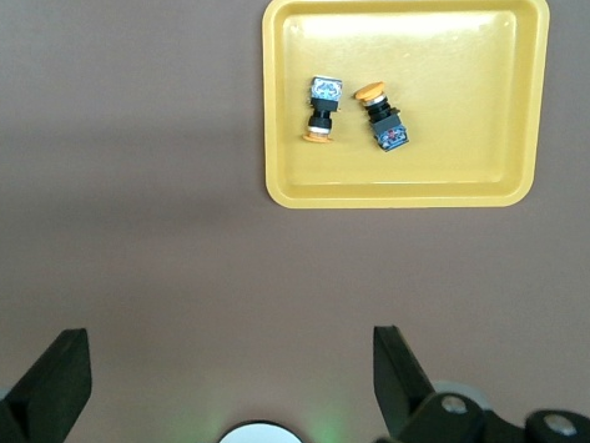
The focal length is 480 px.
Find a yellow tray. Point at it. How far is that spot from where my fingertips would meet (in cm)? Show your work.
Where the fingertips would meet: at (231, 336), depth ≈ 16.4 cm
Yellow tray: at (455, 53), depth ≈ 59.6 cm
Forward = object depth - fingertip depth = 59.6 - 16.4 = 43.2 cm
Right of the fingertips ≈ 24.9 cm
Down from the fingertips ≈ -19.3 cm
Distance = √(forward² + right² + down²) = √(43.2² + 24.9² + (-19.3)²) = 53.5 cm
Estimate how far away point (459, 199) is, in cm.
61.2
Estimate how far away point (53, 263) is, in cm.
67.7
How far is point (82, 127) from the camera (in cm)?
63.3
